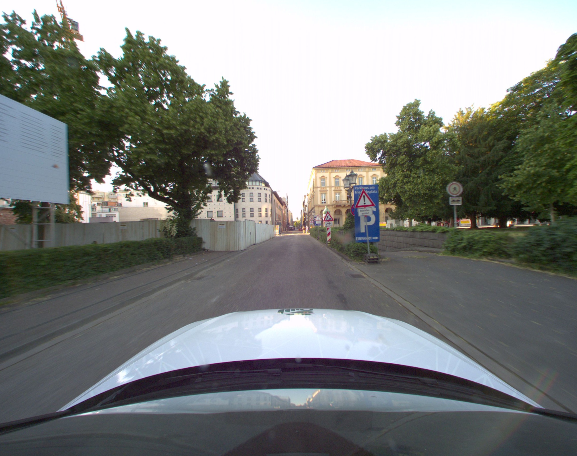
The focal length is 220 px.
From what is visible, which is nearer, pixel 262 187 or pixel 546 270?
pixel 546 270

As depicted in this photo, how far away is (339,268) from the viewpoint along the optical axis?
7877 mm

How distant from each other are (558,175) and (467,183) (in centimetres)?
1074

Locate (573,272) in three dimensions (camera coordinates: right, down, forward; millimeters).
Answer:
(6683, 1084, 5138)

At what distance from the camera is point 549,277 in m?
5.11

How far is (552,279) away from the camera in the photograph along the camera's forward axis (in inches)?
193

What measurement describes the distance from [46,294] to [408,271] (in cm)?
947

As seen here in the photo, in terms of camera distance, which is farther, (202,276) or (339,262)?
(339,262)

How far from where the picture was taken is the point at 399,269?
7012 mm

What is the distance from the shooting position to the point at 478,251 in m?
8.14

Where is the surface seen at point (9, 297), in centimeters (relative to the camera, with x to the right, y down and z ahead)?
(-609, 150, 464)

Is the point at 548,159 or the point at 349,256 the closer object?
the point at 349,256

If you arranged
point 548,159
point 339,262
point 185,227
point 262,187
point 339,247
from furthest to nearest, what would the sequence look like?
point 262,187 > point 548,159 > point 185,227 > point 339,247 > point 339,262

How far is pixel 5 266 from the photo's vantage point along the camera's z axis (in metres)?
4.63

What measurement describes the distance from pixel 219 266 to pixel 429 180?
19.3 metres

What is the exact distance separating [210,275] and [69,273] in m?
3.64

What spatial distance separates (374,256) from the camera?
27.7ft

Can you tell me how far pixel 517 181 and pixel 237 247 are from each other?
66.6 feet

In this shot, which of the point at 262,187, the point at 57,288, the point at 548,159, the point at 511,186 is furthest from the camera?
the point at 262,187

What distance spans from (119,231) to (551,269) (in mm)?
20216

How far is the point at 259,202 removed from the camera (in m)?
52.0

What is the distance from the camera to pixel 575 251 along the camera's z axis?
5.14 m

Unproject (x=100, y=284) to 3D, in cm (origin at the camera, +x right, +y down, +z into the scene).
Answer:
(-537, 159, 603)
